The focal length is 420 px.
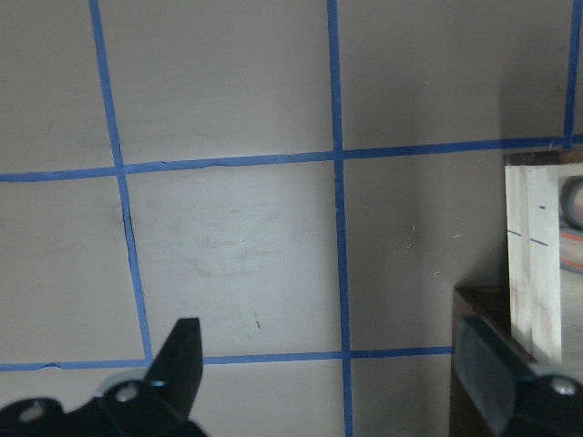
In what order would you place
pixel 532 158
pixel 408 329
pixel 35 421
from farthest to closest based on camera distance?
pixel 408 329 → pixel 532 158 → pixel 35 421

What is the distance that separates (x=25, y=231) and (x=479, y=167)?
0.51 metres

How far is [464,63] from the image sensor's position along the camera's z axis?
43.6 cm

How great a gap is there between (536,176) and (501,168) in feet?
0.23

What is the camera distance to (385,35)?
1.429 ft

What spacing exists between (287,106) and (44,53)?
27.2 centimetres

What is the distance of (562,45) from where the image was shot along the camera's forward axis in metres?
0.43

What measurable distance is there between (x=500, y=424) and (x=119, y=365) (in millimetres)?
484

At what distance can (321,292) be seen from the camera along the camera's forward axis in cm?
47.6

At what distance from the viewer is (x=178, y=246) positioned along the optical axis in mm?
476

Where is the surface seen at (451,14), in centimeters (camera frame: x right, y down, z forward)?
(15.9, -20.9, 43.0)

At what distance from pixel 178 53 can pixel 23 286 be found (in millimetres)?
324

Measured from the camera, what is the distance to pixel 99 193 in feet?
1.55

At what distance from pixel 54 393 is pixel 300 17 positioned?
52.2 cm

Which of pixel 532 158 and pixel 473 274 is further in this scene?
pixel 473 274

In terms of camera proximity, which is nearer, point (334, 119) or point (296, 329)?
point (334, 119)

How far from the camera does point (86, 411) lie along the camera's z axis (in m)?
0.10

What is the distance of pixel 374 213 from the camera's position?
46.1 cm

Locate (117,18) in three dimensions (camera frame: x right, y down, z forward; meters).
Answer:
(-0.190, -0.212, 0.446)

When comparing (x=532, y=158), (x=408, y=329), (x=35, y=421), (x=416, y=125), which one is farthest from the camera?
(x=408, y=329)

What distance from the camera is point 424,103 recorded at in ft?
1.45

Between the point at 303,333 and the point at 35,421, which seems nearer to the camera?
the point at 35,421

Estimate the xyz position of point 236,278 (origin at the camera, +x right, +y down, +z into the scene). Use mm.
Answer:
(-67, 69, 478)
